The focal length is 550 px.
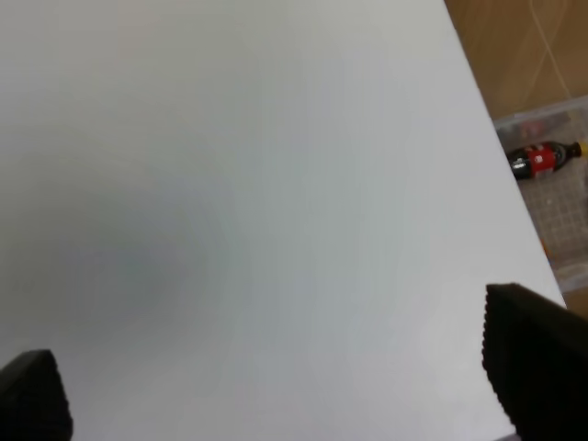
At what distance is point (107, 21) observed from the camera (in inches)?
15.59

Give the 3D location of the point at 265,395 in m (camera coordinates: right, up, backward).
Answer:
(-0.017, -0.109, -0.353)

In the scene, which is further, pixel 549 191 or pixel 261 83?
pixel 549 191

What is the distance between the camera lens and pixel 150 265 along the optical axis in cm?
36.9

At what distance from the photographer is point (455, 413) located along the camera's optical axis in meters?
0.346

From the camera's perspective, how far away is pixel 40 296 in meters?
0.370

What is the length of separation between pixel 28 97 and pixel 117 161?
0.079 metres

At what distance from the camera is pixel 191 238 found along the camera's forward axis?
37.1 centimetres

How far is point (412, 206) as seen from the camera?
1.204ft

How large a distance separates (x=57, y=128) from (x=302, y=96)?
171mm

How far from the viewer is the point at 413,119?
1.234ft

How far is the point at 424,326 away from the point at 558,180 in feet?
2.296

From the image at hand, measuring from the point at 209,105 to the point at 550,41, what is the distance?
839mm

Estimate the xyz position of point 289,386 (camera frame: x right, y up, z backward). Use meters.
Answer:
(-0.001, -0.103, -0.353)

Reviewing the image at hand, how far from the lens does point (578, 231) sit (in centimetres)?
92.7

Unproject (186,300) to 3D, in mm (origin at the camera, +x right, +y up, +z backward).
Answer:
(-69, -51, -364)

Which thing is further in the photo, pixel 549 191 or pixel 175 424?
pixel 549 191

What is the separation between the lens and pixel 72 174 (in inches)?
15.01

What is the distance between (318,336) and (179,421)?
102 mm

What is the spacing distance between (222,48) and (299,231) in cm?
14.0

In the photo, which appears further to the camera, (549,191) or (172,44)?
(549,191)
